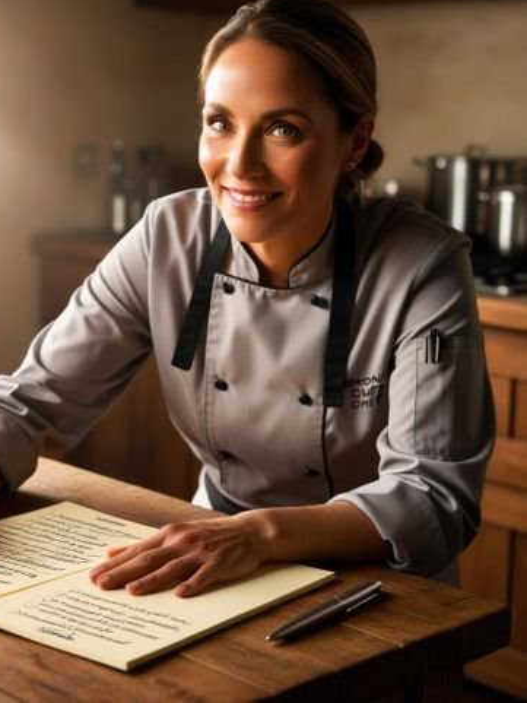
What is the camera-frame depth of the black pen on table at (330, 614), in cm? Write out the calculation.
Opposite edges: (268, 642), (382, 584)
True span across the line of sight ≈ 12.2 cm
Span in pixels = sqrt((382 - 268)^2 + (642 - 584)^2) = 128 px
Focal length ≈ 1230 px
Depth = focal length * true span / span in pixels = 1230 * 12.2 / 128 = 117.2 cm
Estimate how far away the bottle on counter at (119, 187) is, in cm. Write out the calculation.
Opposite edges: (117, 140), (119, 235)
True span across the line of sight ≈ 30.3 cm
Span in pixels = sqrt((119 - 117)^2 + (235 - 140)^2) = 95 px
Depth = focal length * true span / span in pixels = 1230 * 30.3 / 95 = 392.3 cm
